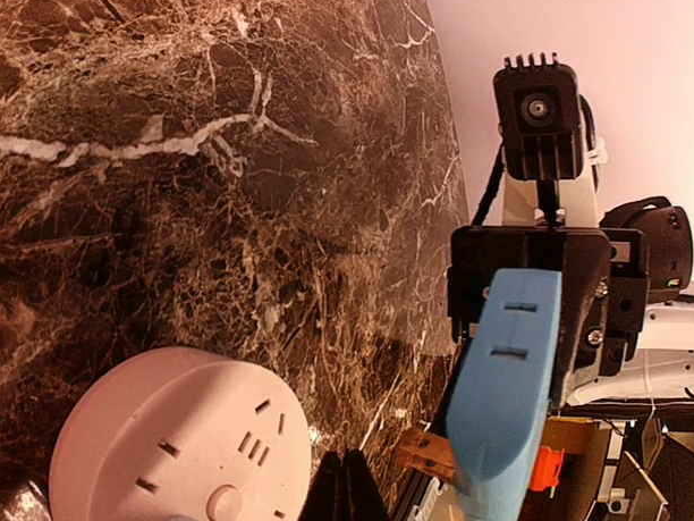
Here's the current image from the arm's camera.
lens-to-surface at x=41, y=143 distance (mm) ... 84
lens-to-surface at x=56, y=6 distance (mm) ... 79
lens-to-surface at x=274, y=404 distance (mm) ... 131
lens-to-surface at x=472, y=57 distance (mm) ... 499
